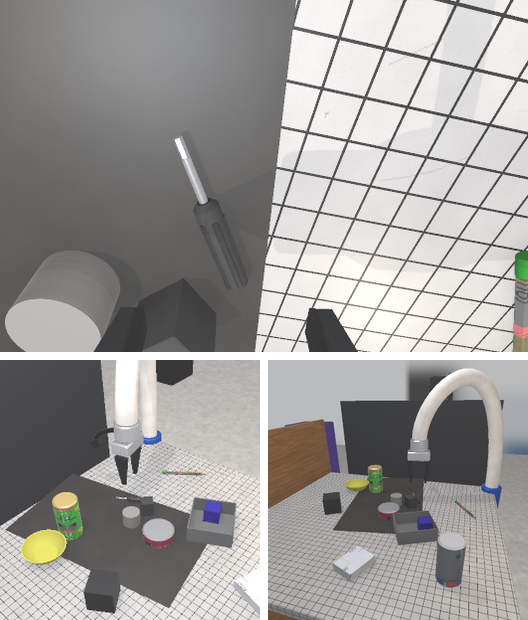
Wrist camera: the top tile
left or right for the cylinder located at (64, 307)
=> left
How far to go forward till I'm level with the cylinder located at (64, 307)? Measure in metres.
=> 0.039 m
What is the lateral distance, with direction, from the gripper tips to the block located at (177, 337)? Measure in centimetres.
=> left by 2.4 cm
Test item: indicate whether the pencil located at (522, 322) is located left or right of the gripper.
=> right
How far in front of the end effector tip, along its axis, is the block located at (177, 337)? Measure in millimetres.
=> 35 mm
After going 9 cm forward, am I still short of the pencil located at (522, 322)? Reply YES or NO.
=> NO
